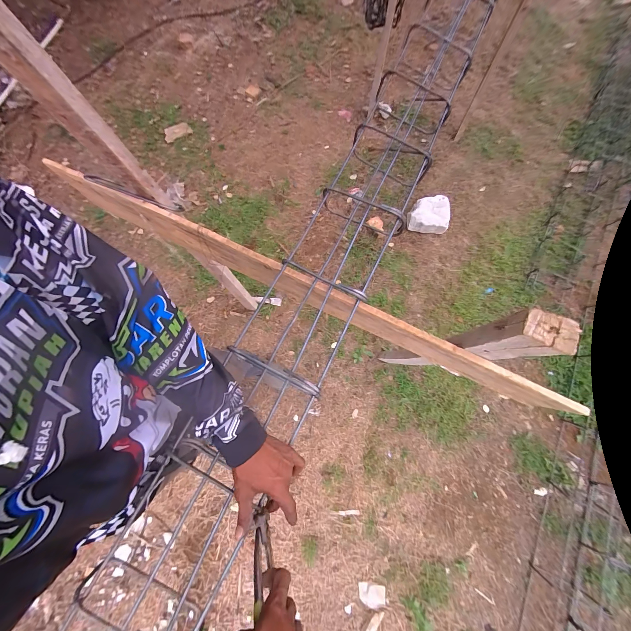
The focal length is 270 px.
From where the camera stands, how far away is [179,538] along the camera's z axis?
3.524 feet

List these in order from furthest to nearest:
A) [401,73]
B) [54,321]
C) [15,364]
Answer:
[401,73] → [54,321] → [15,364]

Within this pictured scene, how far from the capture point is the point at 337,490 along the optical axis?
43.92 inches

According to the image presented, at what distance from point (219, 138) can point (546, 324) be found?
1.937 meters

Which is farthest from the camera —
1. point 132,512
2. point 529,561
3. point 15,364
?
point 529,561

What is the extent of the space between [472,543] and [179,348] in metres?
1.336

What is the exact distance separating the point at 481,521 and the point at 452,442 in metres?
0.295

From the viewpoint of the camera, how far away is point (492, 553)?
3.321 ft

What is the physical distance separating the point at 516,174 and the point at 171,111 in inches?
83.98

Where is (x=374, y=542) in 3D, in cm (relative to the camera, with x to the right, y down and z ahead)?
(23.5, 89.7, 105.3)

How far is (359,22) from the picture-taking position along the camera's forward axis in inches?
70.04

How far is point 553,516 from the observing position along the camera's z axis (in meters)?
1.045

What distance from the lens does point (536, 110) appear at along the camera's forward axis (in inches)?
69.24

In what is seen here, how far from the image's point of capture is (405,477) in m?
1.114

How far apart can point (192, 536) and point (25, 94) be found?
2.671 m

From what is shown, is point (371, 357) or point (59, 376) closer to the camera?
point (59, 376)

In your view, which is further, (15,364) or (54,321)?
(54,321)

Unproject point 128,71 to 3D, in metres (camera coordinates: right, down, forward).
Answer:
(-1.244, -1.626, 1.774)

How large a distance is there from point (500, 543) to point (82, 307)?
1491 mm

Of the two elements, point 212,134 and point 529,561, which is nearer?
point 529,561

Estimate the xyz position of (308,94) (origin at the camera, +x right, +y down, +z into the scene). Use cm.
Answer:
(-4.4, -141.4, 170.4)

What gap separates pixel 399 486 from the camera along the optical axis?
3.609ft

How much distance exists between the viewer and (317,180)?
5.150 ft
